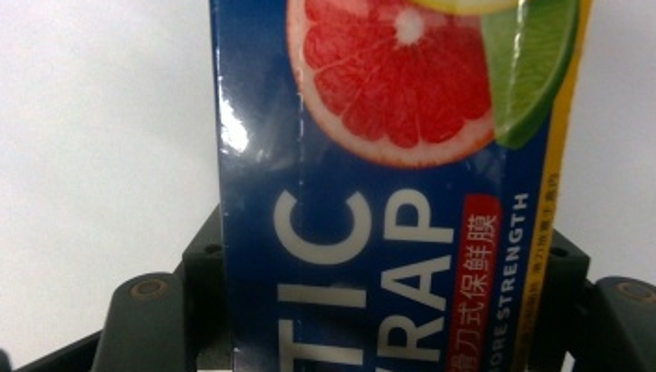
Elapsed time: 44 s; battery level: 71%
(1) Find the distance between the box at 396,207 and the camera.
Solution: 5.5 cm
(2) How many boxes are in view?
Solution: There is one box.
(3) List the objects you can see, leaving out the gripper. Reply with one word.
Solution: Box
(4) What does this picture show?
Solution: A blue box of wrap with citrus fruit printed on it is in front of a dark gripper, against a pale background.
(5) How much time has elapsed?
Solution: 44 seconds
